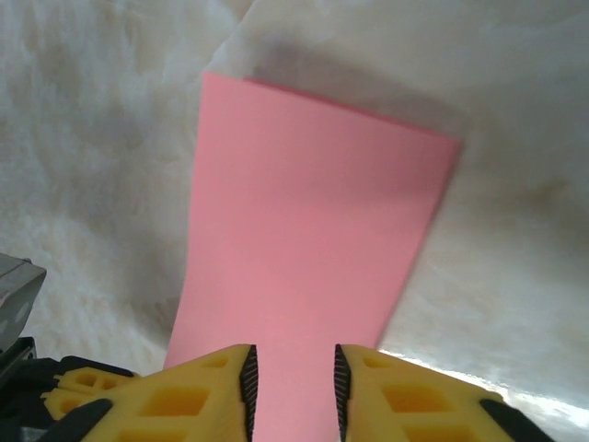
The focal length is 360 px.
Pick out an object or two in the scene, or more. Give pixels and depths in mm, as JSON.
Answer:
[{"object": "pink sheet", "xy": [304, 239], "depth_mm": 155}, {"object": "marbled tabletop", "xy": [93, 138], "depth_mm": 272}]

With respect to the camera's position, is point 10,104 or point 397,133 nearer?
point 397,133

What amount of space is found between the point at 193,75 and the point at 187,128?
0.028m

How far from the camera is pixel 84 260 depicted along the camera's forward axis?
32.2 centimetres

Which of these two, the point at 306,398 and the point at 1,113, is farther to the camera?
the point at 1,113

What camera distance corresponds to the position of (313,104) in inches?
5.58

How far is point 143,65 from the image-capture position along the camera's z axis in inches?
8.55

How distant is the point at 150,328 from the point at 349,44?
234mm

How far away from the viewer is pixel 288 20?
149 millimetres

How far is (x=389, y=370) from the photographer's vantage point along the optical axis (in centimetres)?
7.4

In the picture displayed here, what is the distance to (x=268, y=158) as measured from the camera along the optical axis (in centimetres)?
15.5

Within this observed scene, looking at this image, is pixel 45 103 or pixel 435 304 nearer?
pixel 435 304

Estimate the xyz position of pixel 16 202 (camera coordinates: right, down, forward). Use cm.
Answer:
(-32.5, -2.7, 41.8)

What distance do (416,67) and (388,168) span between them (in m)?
0.035

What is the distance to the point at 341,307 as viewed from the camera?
0.154m

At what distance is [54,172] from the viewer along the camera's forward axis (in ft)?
1.086

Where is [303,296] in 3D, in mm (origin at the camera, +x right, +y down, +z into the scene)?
(4, 32, 163)

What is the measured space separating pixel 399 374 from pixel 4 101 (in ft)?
1.579
